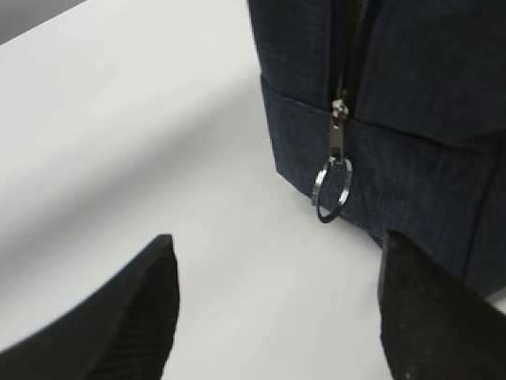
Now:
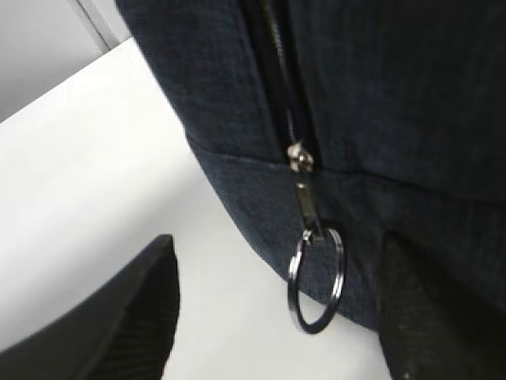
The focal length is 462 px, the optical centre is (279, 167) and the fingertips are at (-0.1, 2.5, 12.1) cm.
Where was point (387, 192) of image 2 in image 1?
[392, 139]
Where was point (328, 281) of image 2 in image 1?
[336, 195]
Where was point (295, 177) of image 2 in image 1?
[333, 121]
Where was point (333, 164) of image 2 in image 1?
[361, 116]
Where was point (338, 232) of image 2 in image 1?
[351, 162]
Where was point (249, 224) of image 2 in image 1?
[289, 148]
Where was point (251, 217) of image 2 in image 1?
[292, 143]
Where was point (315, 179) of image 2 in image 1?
[346, 124]
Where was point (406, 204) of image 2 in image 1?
[402, 148]
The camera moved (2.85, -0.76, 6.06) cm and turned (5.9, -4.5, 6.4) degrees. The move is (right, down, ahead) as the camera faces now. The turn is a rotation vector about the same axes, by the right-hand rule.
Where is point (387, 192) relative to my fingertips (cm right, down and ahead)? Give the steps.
In image 1: (392, 139)
Lens distortion: small
With the camera's turn undone = (392, 139) rotated by (-5.9, 4.5, -6.4) degrees = (430, 172)
Shift in x = 430 - 387 = 43 px
Pixels from centre = 430 - 279 = 151 px
Depth = (focal length * move right - pixels from centre * move ahead) / shift = (462 * 2.85 - 151 * 6.06) / 43 = (1316.7 - 915.06) / 43 = 401.64 / 43 = 9.3 cm
Right of the camera = (x - centre x) * depth / focal length = (387 - 279) * 9.3 / 462 = 2.2 cm
Down from the camera = (y - centre y) * depth / focal length = (192 - 167) * 9.3 / 462 = 0.5 cm
Offset = (right, down, depth) - fingertips = (2.2, 0.5, 9.3) - (-0.1, 2.5, 12.1) = (2.3, -2.0, -2.8) cm
Is that point where the fingertips would close? no
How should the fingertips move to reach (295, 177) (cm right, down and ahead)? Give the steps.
In image 1: (333, 121)
Lens distortion: small
With the camera's turn undone = (333, 121) rotated by (-5.9, 4.5, -6.4) degrees = (367, 161)
Shift in x = 367 - 295 = 72 px
Pixels from centre = 367 - 279 = 88 px
Depth = (focal length * move right - pixels from centre * move ahead) / shift = (462 * 2.85 - 88 * 6.06) / 72 = (1316.7 - 533.28) / 72 = 783.42 / 72 = 10.9 cm
Right of the camera = (x - centre x) * depth / focal length = (295 - 279) * 10.9 / 462 = 0.4 cm
Down from the camera = (y - centre y) * depth / focal length = (177 - 167) * 10.9 / 462 = 0.2 cm
Offset = (right, down, depth) - fingertips = (0.4, 0.2, 10.9) - (-0.1, 2.5, 12.1) = (0.5, -2.3, -1.2) cm
Is that point where the fingertips would close? no
